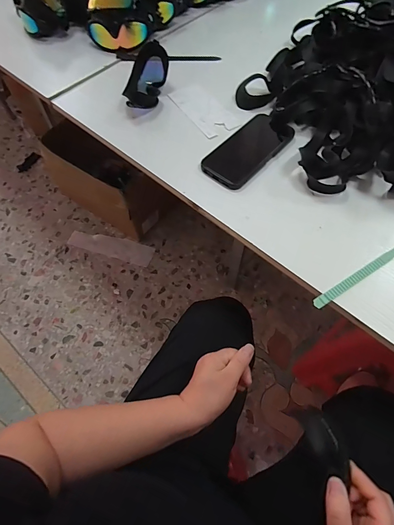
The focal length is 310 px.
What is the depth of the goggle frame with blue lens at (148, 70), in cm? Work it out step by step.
Endpoints: (157, 41), (134, 107)
Physical size: about 13.0 cm
Size in pixels = sqrt((157 - 134)^2 + (107 - 41)^2) = 70 px
Distance from the camera = focal length * physical size / size in pixels = 310 * 13.0 / 70 = 57.6 cm
